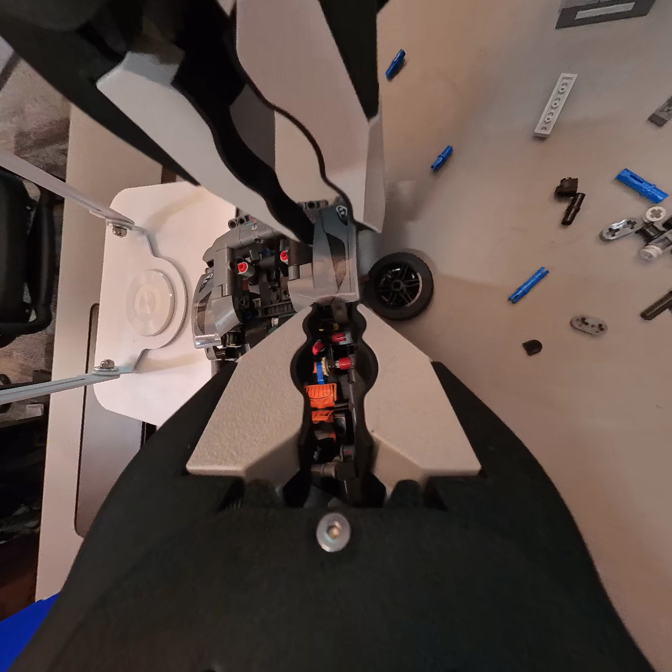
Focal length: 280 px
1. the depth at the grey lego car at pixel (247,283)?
18.7 centimetres.
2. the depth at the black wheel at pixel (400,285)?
17.8 centimetres.
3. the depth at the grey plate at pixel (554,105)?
15.7 centimetres.
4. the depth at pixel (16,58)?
174.9 centimetres.
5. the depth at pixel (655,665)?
14.1 centimetres.
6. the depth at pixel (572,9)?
15.1 centimetres.
